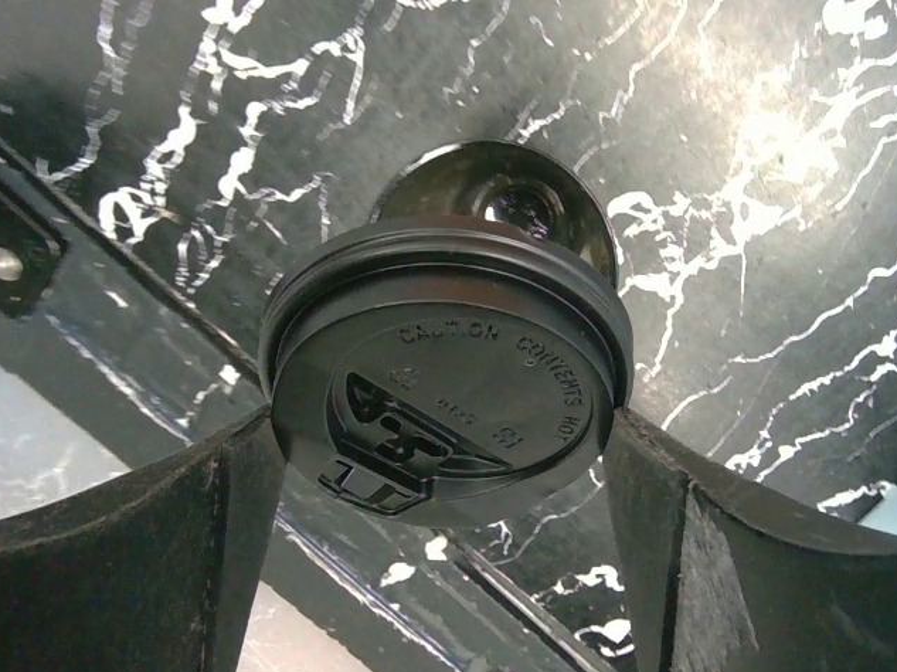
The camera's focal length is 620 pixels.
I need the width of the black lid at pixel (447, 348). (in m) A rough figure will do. 0.08 meters or so.
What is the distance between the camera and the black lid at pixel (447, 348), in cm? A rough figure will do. Somewhere near 12 centimeters.
